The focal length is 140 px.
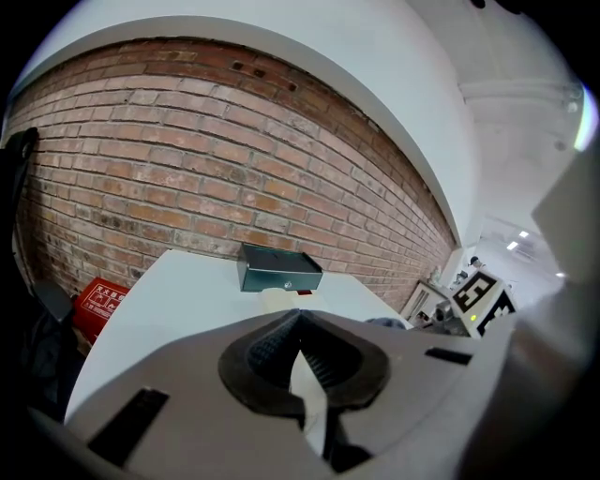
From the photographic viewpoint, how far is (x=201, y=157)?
325 mm

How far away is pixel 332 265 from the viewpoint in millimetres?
640

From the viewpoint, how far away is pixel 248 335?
66 millimetres

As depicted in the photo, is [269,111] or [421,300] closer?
[269,111]

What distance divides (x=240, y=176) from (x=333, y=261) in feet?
1.643

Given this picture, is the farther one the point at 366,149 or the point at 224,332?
the point at 366,149

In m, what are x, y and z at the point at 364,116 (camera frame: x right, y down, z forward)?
(0.268, -0.514, 0.448)

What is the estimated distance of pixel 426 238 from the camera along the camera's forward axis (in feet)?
3.242

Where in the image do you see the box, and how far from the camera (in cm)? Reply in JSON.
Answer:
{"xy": [279, 268], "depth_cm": 37.6}

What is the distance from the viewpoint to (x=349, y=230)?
607mm

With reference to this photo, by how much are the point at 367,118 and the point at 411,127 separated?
0.187 meters

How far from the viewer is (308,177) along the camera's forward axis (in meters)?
0.463

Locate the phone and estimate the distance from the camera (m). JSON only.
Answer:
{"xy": [281, 298], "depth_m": 0.243}

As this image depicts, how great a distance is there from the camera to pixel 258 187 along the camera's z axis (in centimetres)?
41.6

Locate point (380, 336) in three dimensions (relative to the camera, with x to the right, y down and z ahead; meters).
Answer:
(0.044, 0.053, 0.062)

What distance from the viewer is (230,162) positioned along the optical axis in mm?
361

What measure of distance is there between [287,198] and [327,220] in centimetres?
18.7

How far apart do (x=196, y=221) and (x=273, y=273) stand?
28.8 centimetres

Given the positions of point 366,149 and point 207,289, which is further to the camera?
point 366,149
